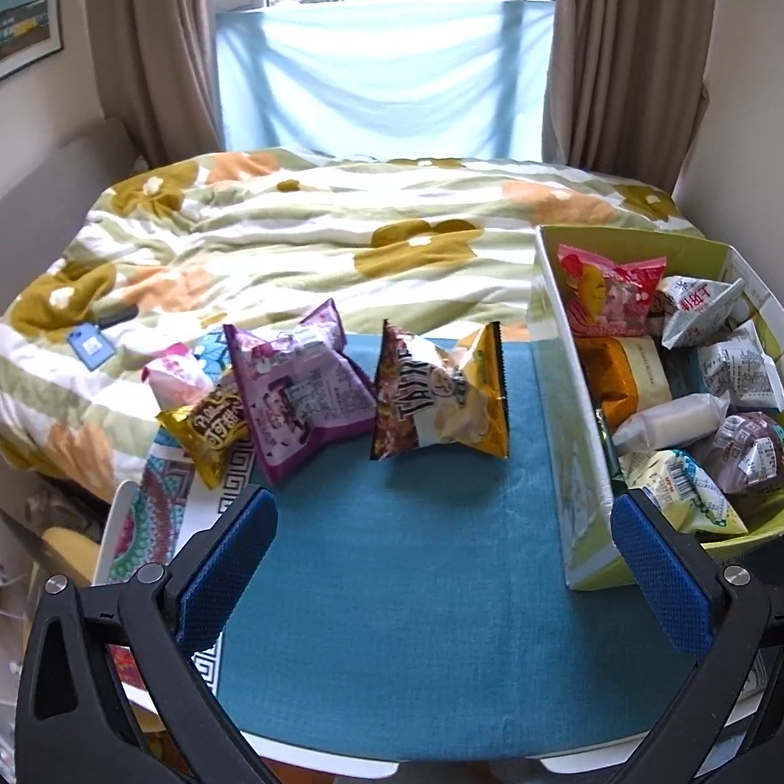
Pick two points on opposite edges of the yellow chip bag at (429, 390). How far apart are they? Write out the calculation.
Physical size ≈ 10.8 cm
Opposite edges: (376, 390), (505, 390)
Size in pixels = 505 - 376 = 129 px
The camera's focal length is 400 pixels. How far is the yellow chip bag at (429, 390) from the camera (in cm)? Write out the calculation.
Depth = focal length × physical size / size in pixels = 400 × 10.8 / 129 = 33.5 cm
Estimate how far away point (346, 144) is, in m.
1.256
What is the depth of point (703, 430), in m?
0.259
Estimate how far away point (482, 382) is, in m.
0.312
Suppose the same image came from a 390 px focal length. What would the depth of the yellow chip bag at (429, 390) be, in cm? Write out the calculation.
Depth = focal length × physical size / size in pixels = 390 × 10.8 / 129 = 32.7 cm
